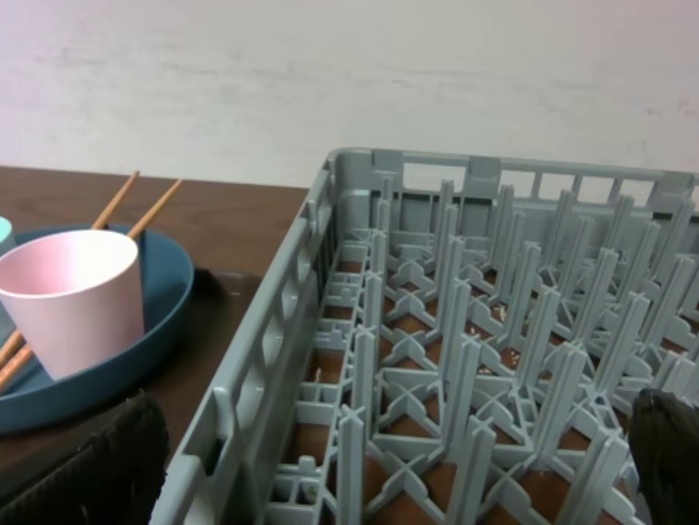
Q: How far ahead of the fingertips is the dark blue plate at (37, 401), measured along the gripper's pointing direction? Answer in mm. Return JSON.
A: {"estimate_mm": 122}
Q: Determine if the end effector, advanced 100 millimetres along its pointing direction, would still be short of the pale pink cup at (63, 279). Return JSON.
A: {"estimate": true}
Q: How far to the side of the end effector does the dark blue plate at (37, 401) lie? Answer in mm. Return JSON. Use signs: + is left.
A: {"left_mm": 187}
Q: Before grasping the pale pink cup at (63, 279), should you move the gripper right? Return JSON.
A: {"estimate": false}
